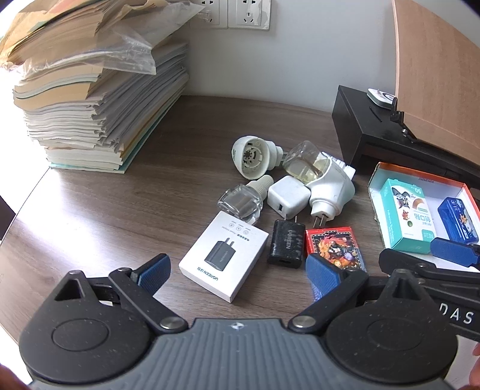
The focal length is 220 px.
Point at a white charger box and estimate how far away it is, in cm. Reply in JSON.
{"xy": [223, 255], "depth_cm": 20.7}
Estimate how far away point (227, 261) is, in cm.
20.3
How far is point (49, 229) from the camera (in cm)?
24.3
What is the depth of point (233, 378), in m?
0.040
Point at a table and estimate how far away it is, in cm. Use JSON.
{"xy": [120, 210], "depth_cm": 27.0}
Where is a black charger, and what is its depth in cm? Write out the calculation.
Location: (285, 244)
Edges: (284, 266), (292, 221)
Apparent size = √((292 − 284)² + (266 − 221)²) = 46 px
True size ≈ 4.9 cm
Distance from the camera = focal length × true size / apparent size = 220 × 4.9 / 46 = 23.4 cm
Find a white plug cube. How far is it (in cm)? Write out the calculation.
Location: (288, 196)
Edges: (274, 210), (301, 182)
Apparent size = √((301 − 274)² + (210 − 182)²) = 39 px
True size ≈ 4.8 cm
Distance from the camera = focal length × true size / apparent size = 220 × 4.8 / 39 = 27.1 cm
